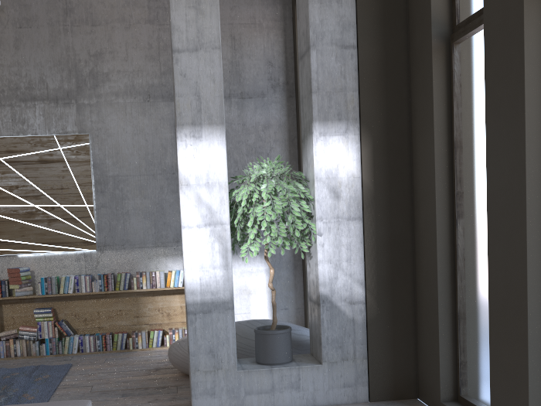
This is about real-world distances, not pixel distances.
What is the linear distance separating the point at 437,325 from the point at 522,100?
207 centimetres

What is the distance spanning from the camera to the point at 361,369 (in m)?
5.84

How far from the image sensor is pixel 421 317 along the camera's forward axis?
5793mm

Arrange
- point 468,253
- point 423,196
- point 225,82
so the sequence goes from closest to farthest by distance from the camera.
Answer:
point 468,253 → point 423,196 → point 225,82

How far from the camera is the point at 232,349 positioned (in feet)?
18.7

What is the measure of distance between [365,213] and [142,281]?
12.7 ft

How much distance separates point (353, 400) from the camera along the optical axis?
5830 mm

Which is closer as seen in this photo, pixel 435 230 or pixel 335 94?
pixel 435 230

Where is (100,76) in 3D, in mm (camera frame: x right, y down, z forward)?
(-2202, -1631, 8917)

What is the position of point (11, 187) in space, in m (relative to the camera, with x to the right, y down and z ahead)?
(-3.34, -0.20, 8.67)

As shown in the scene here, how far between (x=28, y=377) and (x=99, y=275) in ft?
5.77

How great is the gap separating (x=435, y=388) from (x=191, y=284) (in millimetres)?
2201

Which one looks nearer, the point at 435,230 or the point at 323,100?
the point at 435,230

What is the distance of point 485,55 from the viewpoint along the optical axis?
4576 mm

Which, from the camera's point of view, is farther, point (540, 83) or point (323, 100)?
point (323, 100)

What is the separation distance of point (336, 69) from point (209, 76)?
108 cm

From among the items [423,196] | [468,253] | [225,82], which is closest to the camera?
[468,253]

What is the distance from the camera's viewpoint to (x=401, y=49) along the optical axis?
5.95 m

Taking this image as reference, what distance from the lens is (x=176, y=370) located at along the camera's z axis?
7412 mm

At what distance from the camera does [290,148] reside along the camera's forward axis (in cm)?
927

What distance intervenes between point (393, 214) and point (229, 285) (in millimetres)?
1541

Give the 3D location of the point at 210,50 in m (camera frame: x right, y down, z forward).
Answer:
(-0.50, -1.24, 5.72)

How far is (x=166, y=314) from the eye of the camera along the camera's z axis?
8.95 meters
